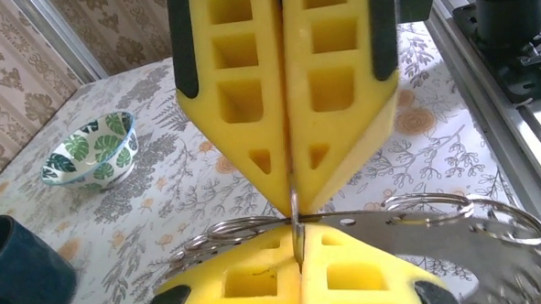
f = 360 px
lateral gap from the fingertips to the mug near (37, 279) ... left: 22.2 cm
remaining stroke from the fingertips to the mug near (37, 279) ... 13.8 cm
the mug near (37, 279) up/down offset (gripper frame) ... down: 18.7 cm
